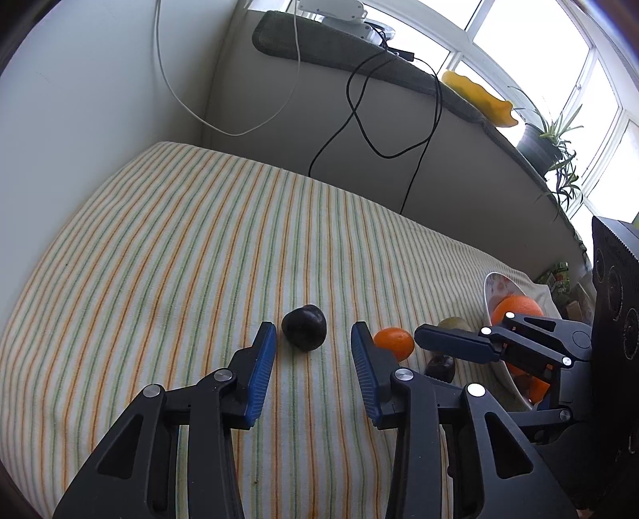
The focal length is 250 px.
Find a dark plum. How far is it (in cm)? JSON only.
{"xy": [304, 327], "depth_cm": 12.6}
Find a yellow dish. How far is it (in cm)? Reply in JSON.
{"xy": [479, 98], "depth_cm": 31.1}
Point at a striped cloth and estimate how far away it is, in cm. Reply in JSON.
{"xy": [180, 247], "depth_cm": 14.5}
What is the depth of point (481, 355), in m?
0.12
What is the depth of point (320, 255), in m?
0.19
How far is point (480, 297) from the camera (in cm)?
24.3
